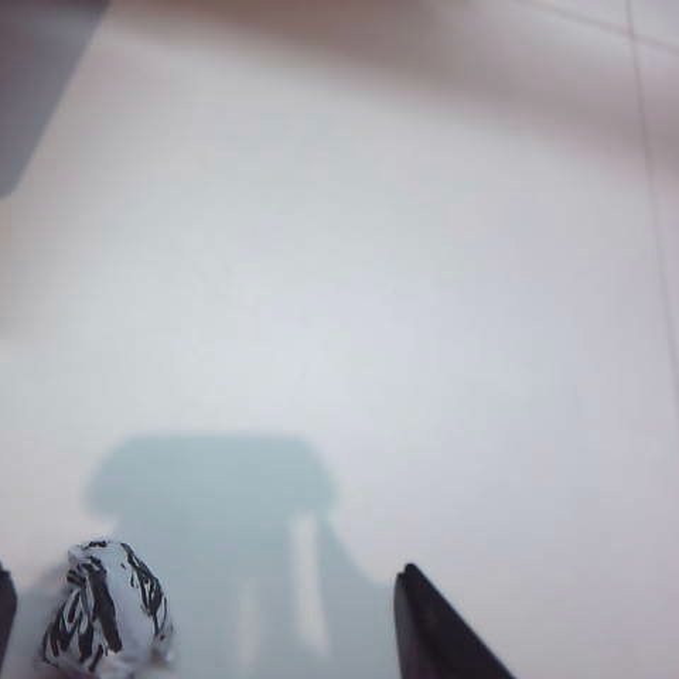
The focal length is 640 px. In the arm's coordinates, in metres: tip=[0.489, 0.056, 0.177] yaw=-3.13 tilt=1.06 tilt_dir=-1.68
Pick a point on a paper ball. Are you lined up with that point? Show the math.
Paper ball: pixel (106, 610)
Going straight down, the gripper lands at: (158, 637)
Gap right in the image ≈ -0.016 m
Gap up in the image ≈ 0.006 m
Image right, in the arm's axes = (cos(yaw), sin(yaw)) = (cos(-3.13), sin(-3.13)) = (-1.000, -0.012)
Image up, in the arm's axes = (-sin(yaw), cos(yaw)) = (0.012, -1.000)
Move = gap right × image right + gap up × image up = -0.016 × (-1.000, -0.012) + 0.006 × (0.012, -1.000) = (0.016, -0.006) m
Goal = tip + move = (0.489, 0.056) + (0.016, -0.006) = (0.505, 0.050) m
Length of the move = √(0.016² + (-0.006)²) = 0.017 m
Lined up (within 0.02 m)? 0.017 < 0.02, so yes
